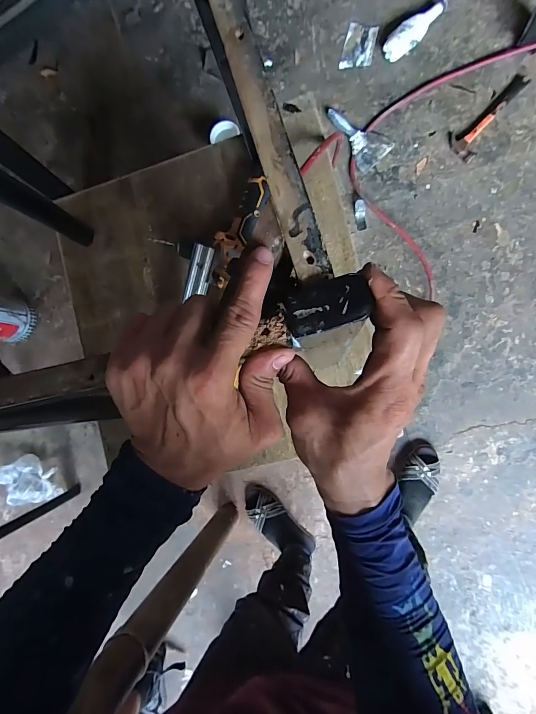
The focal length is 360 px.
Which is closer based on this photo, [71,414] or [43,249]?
[71,414]

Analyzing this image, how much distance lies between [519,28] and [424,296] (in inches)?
33.71

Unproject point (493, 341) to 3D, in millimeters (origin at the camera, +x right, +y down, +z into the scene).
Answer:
(654, -44, 1052)

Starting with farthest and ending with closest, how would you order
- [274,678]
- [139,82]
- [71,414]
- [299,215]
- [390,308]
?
[139,82]
[274,678]
[71,414]
[299,215]
[390,308]

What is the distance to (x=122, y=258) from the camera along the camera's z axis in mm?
712

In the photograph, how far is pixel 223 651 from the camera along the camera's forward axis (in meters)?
0.623

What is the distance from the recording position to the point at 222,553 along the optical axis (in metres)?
1.169

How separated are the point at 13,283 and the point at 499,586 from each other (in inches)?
72.82

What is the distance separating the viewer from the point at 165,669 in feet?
3.751

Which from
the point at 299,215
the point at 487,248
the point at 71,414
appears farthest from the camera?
the point at 487,248

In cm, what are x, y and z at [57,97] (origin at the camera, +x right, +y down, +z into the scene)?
(-76.4, -94.2, 131.2)

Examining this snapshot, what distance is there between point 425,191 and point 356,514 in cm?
112.3

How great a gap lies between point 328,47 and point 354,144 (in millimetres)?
345

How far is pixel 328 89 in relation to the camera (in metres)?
1.159

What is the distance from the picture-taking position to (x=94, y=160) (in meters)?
1.287

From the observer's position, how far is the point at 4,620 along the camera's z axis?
0.760ft

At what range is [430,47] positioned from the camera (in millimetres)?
1102

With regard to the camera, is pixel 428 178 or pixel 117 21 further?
pixel 117 21

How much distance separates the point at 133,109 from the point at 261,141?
129.2cm

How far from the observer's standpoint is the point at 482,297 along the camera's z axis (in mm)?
1060

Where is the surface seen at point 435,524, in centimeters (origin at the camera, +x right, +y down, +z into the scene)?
(49.0, 49.0, 106.0)

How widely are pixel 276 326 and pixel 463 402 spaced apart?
1014 mm

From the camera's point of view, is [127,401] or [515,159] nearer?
[127,401]
